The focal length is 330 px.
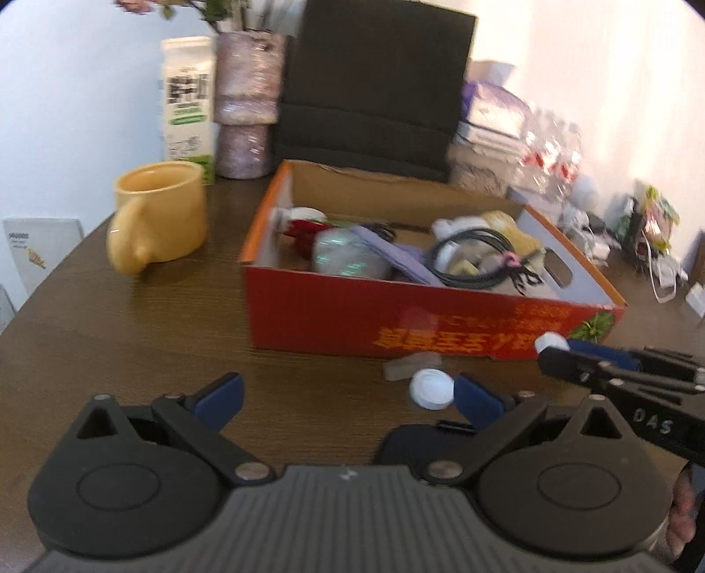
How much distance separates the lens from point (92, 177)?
55.9 centimetres

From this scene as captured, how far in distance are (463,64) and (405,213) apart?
0.821ft

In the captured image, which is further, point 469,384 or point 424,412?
point 424,412

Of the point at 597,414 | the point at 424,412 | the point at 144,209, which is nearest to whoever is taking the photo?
the point at 597,414

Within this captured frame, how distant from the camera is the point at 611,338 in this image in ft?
1.014

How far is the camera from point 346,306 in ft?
0.661

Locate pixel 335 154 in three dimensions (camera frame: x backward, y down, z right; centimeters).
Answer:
(-46.9, -21.3, -2.1)

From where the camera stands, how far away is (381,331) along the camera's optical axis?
218mm

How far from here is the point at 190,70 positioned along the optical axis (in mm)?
331

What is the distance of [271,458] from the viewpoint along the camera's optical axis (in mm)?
165

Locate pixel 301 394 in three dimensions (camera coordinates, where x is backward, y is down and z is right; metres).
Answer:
(-0.203, 0.064, -0.031)

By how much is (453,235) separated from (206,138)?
1.210ft

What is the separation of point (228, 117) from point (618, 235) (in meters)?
0.891

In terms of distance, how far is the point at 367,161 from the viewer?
18.69 inches

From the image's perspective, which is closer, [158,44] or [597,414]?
[597,414]

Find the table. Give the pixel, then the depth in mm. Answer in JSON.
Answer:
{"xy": [132, 330], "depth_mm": 216}

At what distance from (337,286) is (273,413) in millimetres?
87

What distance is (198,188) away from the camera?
283 mm
